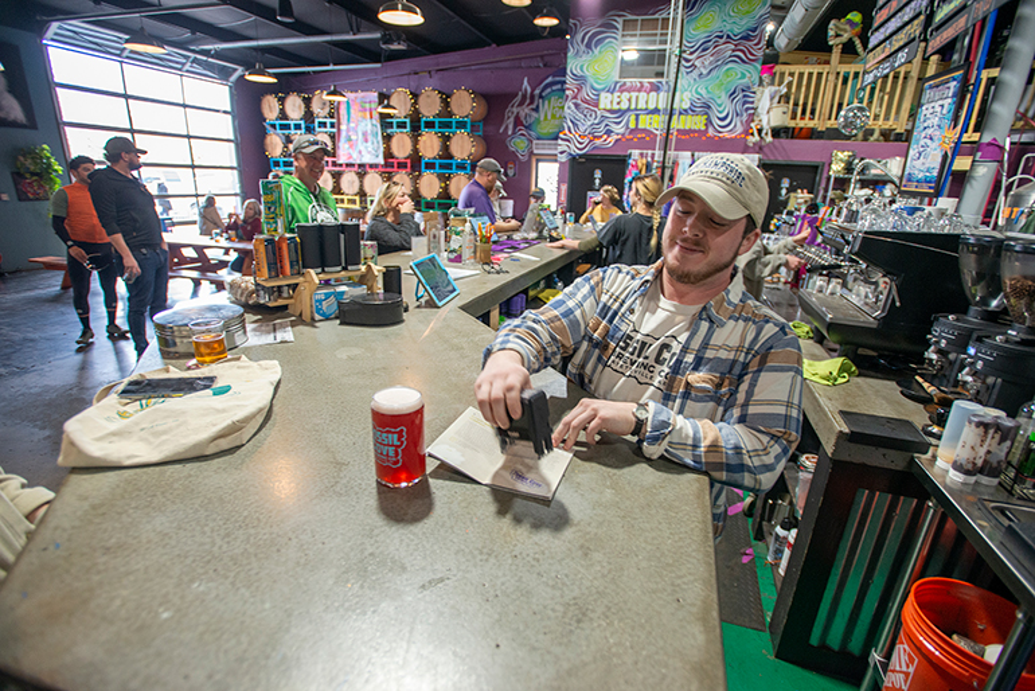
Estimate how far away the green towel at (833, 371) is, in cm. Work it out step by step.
Edge pixels: (803, 374), (858, 371)
Physical size: about 23.5 cm
Size in pixels = sqrt((858 - 803)^2 + (374 - 371)^2) = 55 px
Focal length: about 480 px
Distance from the camera = focal length * physical size / size in pixels = 480 * 23.5 / 55 = 205.1 cm
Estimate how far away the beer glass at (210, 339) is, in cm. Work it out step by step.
Edge pixels: (204, 318), (213, 363)
Physical size: about 15.1 cm
Size in pixels = sqrt((213 - 204)^2 + (363 - 318)^2) = 46 px
Distance from the camera = focal length * physical size / size in pixels = 480 * 15.1 / 46 = 157.6 cm
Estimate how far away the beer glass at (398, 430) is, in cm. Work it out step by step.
Edge pixels: (396, 386), (399, 487)
Physical size: about 20.7 cm
Size in pixels = sqrt((399 - 396)^2 + (487 - 386)^2) = 101 px
Distance from the camera = focal length * physical size / size in pixels = 480 * 20.7 / 101 = 98.4 cm
